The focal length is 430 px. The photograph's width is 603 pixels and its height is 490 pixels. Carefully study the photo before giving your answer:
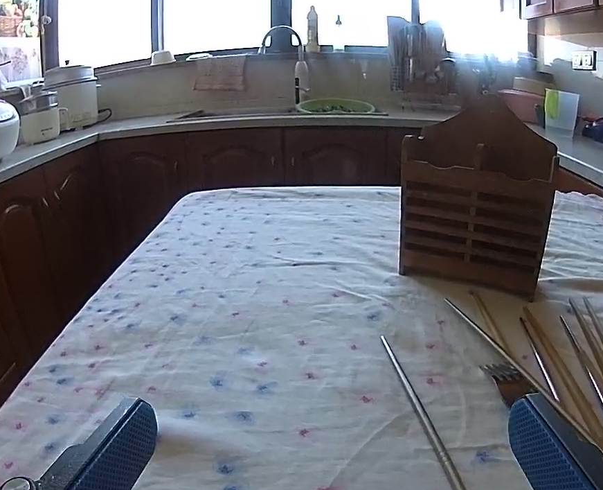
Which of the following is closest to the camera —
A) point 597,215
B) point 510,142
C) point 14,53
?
point 510,142

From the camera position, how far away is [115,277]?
43.0 centimetres

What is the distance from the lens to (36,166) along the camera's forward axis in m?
1.103

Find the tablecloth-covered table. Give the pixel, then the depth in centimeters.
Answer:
(240,320), 35.0 centimeters

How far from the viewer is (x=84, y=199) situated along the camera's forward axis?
4.575 feet

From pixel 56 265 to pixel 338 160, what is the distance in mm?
1009

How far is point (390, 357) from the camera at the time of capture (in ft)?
0.976

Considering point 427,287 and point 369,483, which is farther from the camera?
point 427,287

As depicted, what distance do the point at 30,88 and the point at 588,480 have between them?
6.989 ft

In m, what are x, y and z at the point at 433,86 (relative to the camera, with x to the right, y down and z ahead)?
(0.548, -0.681, 1.678)

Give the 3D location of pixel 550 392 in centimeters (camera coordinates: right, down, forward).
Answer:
(17.0, 10.0, 24.5)

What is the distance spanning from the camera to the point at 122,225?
5.210 ft

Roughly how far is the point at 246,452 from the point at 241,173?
4.398 feet

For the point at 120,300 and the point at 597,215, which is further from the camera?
the point at 597,215

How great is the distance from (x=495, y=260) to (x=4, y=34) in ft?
7.561

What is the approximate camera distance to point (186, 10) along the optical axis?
1948 millimetres

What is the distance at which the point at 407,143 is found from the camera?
0.384 meters

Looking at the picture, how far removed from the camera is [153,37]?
6.486ft
